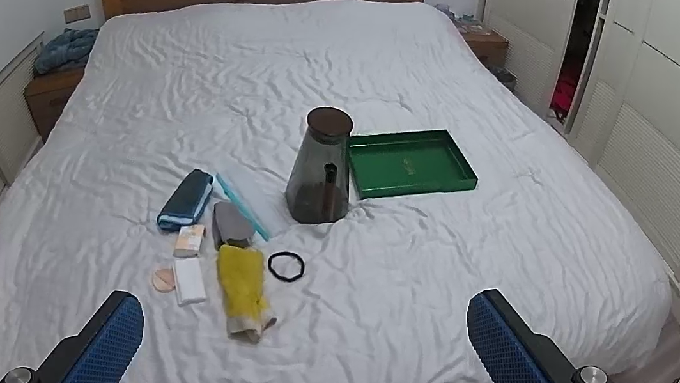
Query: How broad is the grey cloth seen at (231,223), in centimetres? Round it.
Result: About 8 cm
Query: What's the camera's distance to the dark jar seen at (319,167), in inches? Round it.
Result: About 31 in
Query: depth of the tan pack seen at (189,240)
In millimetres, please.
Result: About 779 mm
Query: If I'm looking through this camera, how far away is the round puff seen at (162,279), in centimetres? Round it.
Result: About 72 cm
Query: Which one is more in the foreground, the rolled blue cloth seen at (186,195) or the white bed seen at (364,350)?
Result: The white bed
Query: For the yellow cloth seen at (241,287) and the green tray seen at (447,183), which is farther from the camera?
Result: The green tray
